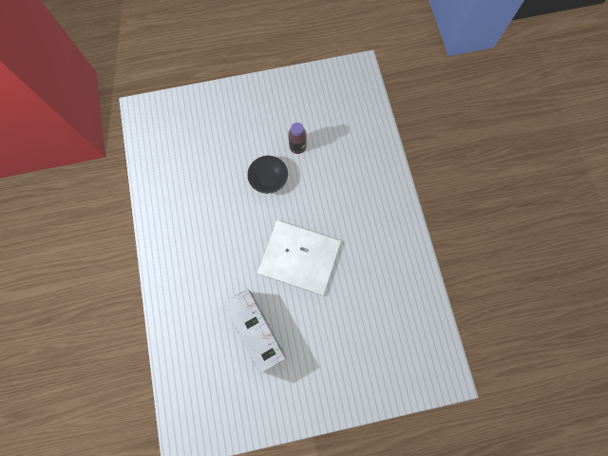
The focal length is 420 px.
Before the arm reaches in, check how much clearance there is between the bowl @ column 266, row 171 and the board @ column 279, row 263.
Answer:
6.9 centimetres
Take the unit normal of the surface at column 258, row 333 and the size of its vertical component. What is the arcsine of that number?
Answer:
90 degrees
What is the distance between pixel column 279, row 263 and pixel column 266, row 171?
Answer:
24.9 centimetres
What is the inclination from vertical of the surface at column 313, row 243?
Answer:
89 degrees
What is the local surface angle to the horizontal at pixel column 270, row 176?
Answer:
1 degree
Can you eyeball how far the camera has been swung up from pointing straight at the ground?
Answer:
15 degrees
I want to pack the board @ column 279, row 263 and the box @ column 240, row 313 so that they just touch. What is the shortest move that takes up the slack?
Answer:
4.7 centimetres
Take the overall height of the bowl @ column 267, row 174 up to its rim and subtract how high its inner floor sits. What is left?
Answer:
2.6 centimetres
